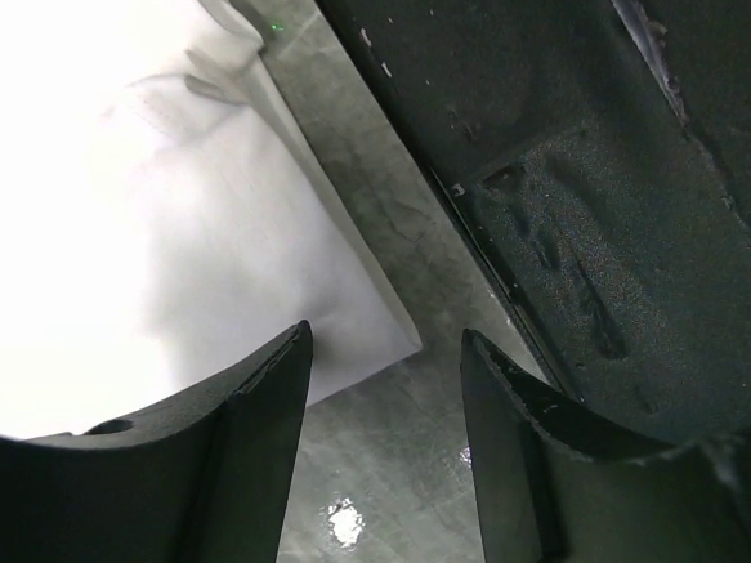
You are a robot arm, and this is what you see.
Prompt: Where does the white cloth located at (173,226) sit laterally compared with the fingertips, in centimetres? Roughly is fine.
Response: About 7 cm left.

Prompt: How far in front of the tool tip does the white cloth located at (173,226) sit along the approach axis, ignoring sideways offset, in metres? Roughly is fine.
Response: It's 0.03 m.

